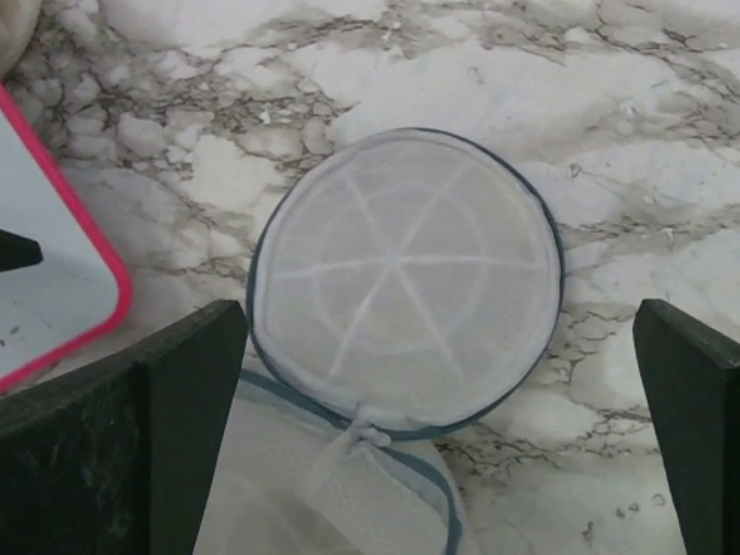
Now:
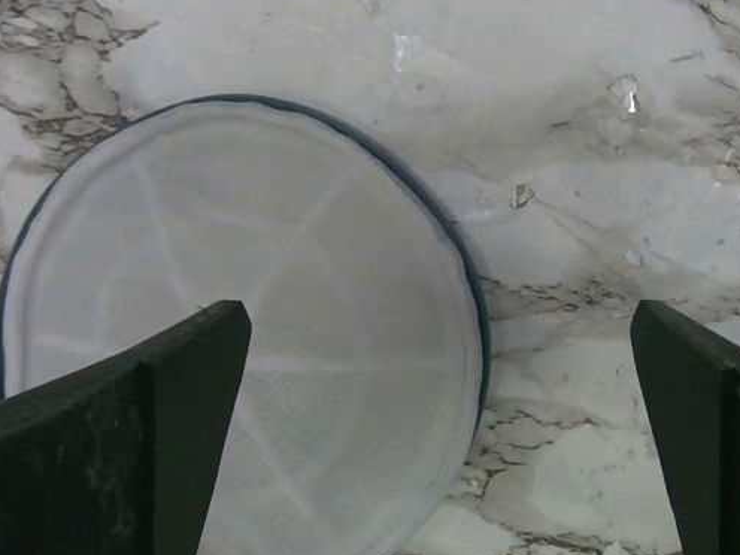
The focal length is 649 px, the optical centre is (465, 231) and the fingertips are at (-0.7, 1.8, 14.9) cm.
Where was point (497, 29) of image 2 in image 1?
[549, 83]
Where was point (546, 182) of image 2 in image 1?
[588, 161]
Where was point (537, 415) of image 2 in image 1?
[601, 313]
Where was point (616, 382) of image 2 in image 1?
[652, 283]
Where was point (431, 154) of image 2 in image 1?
[517, 153]
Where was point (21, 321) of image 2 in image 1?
[268, 267]
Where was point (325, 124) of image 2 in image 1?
[455, 138]
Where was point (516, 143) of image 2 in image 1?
[567, 141]
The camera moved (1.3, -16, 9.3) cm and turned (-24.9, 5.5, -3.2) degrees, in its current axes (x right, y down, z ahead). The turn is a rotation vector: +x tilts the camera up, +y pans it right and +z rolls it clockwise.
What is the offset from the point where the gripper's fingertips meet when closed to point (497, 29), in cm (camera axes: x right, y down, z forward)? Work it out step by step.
Match in image 1: (549, 83)
Lens distortion: small
With the camera's turn undone = (549, 83) rotated by (24.9, -5.5, 3.2) degrees = (516, -263)
Shift in y = -263 - 29 = -292 px
Pixels from centre = -263 - 231 = -494 px
Depth = (focal length * move down - pixels from centre * move ahead) / shift = (649 * (-16) - (-494) * 9.3) / (-292) = (-10384 - (-4594.2)) / (-292) = -5789.8 / (-292) = 19.8 cm
Right of the camera = (x - centre x) * depth / focal length = (497 - 465) * 19.8 / 649 = 1.0 cm
Down from the camera = (y - centre y) * depth / focal length = (29 - 231) * 19.8 / 649 = -6.2 cm
Offset = (right, down, depth) - fingertips = (1.0, -6.2, 19.8) - (-0.7, 1.8, 14.9) = (1.7, -8.0, 4.9) cm
Is that point where the fingertips would close? no
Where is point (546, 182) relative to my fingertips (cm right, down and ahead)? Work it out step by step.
Match in image 1: (588, 161)
Lens distortion: small
With the camera's turn undone = (588, 161) rotated by (24.9, -5.5, 3.2) degrees = (550, -149)
Shift in y = -149 - 182 = -331 px
Pixels from centre = -149 - 231 = -380 px
Depth = (focal length * move down - pixels from centre * move ahead) / shift = (649 * (-16) - (-380) * 9.3) / (-331) = (-10384 - (-3534)) / (-331) = -6850 / (-331) = 20.7 cm
Right of the camera = (x - centre x) * depth / focal length = (546 - 465) * 20.7 / 649 = 2.6 cm
Down from the camera = (y - centre y) * depth / focal length = (182 - 231) * 20.7 / 649 = -1.6 cm
Offset = (right, down, depth) - fingertips = (2.6, -1.6, 20.7) - (-0.7, 1.8, 14.9) = (3.3, -3.4, 5.8) cm
Is that point where the fingertips would close? no
